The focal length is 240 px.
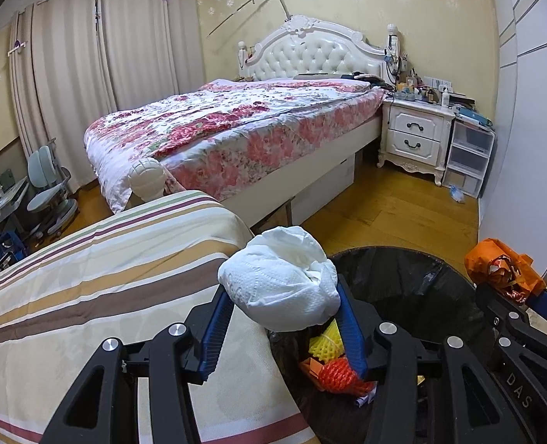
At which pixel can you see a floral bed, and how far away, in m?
(232, 131), 0.698 m

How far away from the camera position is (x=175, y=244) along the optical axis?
0.248m

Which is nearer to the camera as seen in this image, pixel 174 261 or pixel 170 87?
pixel 174 261

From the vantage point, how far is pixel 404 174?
1600 millimetres

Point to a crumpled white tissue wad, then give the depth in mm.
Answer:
[278,278], 91 mm

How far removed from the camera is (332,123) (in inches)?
41.65

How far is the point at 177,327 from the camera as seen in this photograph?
7.5cm

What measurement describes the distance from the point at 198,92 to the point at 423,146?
6.979 ft

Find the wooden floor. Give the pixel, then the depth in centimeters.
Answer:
[395, 212], 125.9 centimeters

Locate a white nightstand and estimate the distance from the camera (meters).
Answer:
(414,135), 1.374 meters

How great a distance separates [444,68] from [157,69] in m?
3.010

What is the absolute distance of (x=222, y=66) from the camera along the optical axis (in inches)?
107.39

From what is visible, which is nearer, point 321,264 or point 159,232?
point 321,264

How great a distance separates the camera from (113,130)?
1.155 metres

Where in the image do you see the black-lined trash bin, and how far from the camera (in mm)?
(414, 274), 281 mm

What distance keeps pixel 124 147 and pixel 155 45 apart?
2.502m

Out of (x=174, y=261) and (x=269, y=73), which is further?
(x=269, y=73)

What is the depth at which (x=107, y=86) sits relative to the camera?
1.830 metres

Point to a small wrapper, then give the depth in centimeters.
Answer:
(458, 193), 129.0 centimeters

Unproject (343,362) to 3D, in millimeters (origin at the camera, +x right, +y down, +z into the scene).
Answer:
(85, 173, 246)

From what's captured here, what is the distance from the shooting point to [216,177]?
0.688 meters

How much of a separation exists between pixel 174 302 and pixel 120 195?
1.576ft

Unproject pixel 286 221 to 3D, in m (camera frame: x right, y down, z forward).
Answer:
(0.063, -0.005, 1.145)
